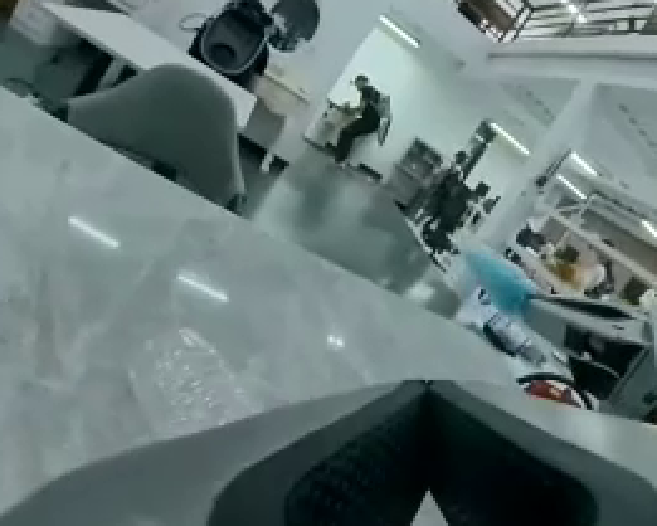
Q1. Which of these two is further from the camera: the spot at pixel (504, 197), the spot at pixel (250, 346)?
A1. spot at pixel (504, 197)

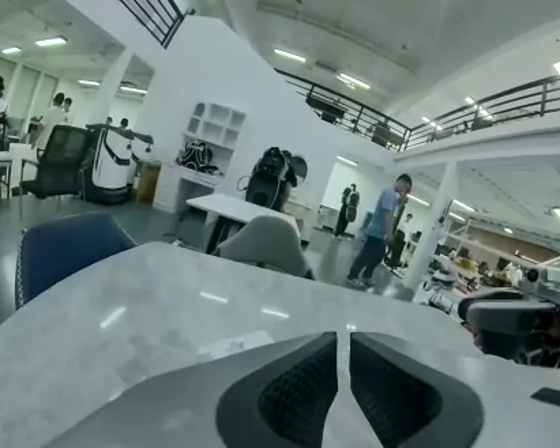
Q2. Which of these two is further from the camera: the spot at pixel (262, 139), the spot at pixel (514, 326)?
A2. spot at pixel (262, 139)

